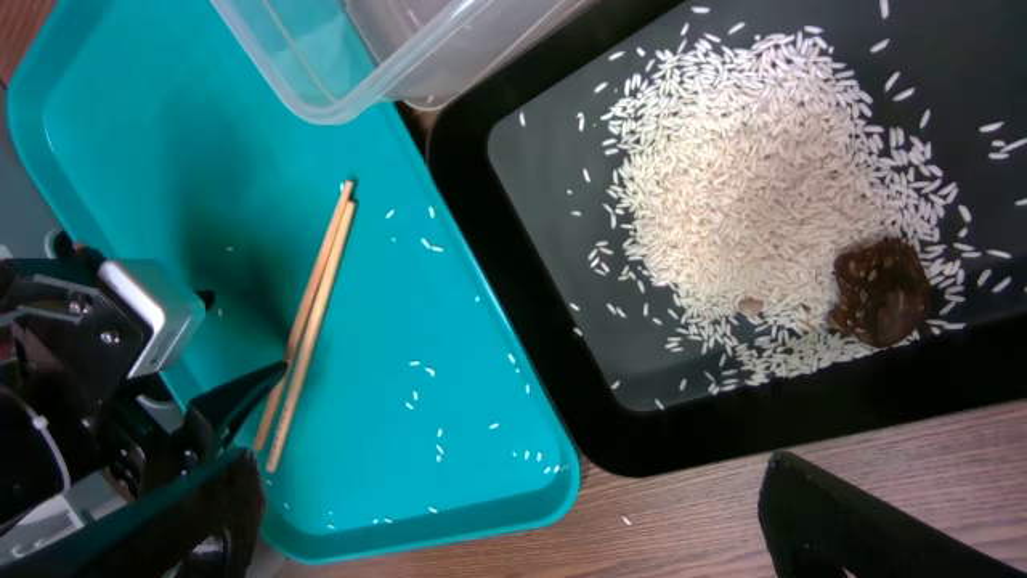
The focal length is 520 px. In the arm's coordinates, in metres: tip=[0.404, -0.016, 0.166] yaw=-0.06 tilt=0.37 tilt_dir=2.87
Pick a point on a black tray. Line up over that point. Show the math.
Black tray: at (942, 376)
Where the gripper would land: (640, 246)
Error right in the picture ≈ 0.125 m
Error up in the picture ≈ -0.039 m
Picture right, in the arm's axes = (cos(yaw), sin(yaw)) = (cos(-0.06), sin(-0.06)) = (0.998, -0.060)
Picture up, in the arm's axes = (-sin(yaw), cos(yaw)) = (0.060, 0.998)
Move = error right × picture right + error up × picture up = 0.125 × (0.998, -0.060) + (-0.039) × (0.060, 0.998) = (0.122, -0.046) m
Target = tip + move = (0.404, -0.016) + (0.122, -0.046) = (0.526, -0.062) m
Distance to move = √(0.122² + (-0.046)²) = 0.130 m
Lined up before the move (within 0.02 m)? 0.130 ≥ 0.02, so no
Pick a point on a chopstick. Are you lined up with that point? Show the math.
Chopstick: at (344, 187)
Where the gripper would land: (640, 246)
Error right in the picture ≈ -0.164 m
Error up in the picture ≈ 0.016 m
Picture right, in the arm's axes = (cos(yaw), sin(yaw)) = (cos(-0.06), sin(-0.06)) = (0.998, -0.060)
Picture up, in the arm's axes = (-sin(yaw), cos(yaw)) = (0.060, 0.998)
Move = error right × picture right + error up × picture up = -0.164 × (0.998, -0.060) + 0.016 × (0.060, 0.998) = (-0.163, 0.026) m
Target = tip + move = (0.404, -0.016) + (-0.163, 0.026) = (0.241, 0.010) m
Distance to move = √((-0.163)² + 0.026²) = 0.165 m
Lined up (within 0.02 m)? 0.165 ≥ 0.02, so no
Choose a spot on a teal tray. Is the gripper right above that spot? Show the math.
Teal tray: at (183, 170)
Where the gripper would land: (640, 246)
Error right in the picture ≈ -0.297 m
Error up in the picture ≈ 0.018 m
Picture right, in the arm's axes = (cos(yaw), sin(yaw)) = (cos(-0.06), sin(-0.06)) = (0.998, -0.060)
Picture up, in the arm's axes = (-sin(yaw), cos(yaw)) = (0.060, 0.998)
Move = error right × picture right + error up × picture up = -0.297 × (0.998, -0.060) + 0.018 × (0.060, 0.998) = (-0.295, 0.036) m
Target = tip + move = (0.404, -0.016) + (-0.295, 0.036) = (0.109, 0.020) m
Distance to move = √((-0.295)² + 0.036²) = 0.297 m
Lined up (within 0.02 m)? 0.297 ≥ 0.02, so no
